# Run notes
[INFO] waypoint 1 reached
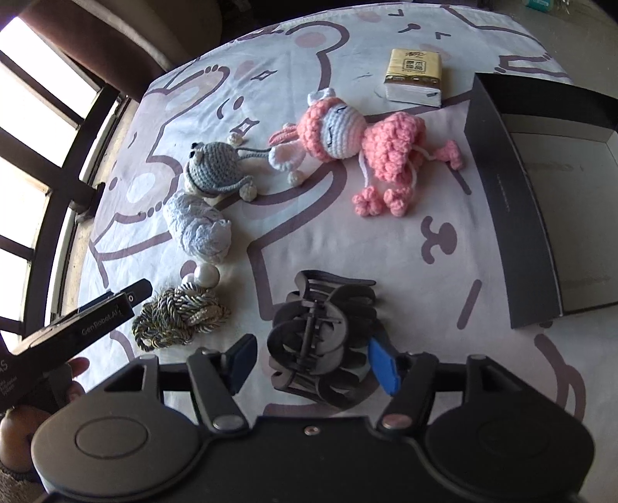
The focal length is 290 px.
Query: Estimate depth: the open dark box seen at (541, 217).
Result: 11.3 cm
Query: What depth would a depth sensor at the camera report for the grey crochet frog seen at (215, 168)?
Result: 22.3 cm
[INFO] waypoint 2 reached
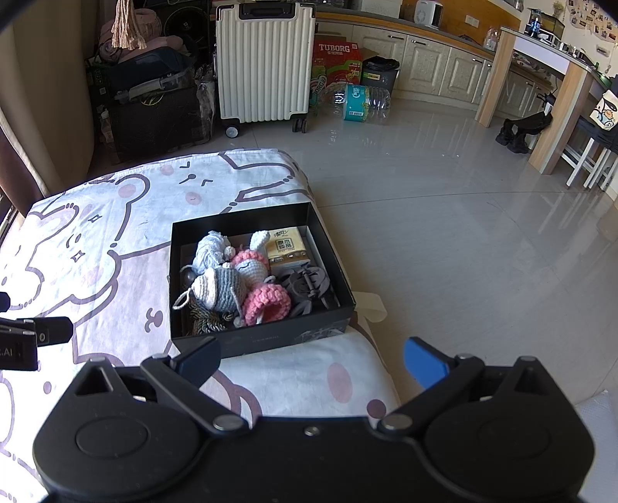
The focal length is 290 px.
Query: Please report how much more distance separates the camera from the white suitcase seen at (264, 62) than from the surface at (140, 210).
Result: 34.7 cm
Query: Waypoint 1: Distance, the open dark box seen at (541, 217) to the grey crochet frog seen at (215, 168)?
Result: 23.7 cm
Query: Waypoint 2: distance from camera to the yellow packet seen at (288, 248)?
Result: 38.8 cm
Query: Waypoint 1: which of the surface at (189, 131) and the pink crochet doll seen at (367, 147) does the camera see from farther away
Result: the surface at (189, 131)
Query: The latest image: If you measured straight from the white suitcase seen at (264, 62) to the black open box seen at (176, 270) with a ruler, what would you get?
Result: 87.4 cm
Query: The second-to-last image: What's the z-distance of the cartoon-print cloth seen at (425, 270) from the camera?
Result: 19.2 cm
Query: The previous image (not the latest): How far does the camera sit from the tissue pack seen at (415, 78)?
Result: 21.3 cm
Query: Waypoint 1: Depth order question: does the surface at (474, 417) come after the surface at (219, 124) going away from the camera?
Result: no
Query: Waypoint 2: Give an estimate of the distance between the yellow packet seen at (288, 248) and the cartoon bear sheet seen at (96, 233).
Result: 37.5 cm
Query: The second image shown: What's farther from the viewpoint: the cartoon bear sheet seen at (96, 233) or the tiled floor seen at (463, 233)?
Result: the tiled floor
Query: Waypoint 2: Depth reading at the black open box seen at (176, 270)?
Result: 32.5 cm
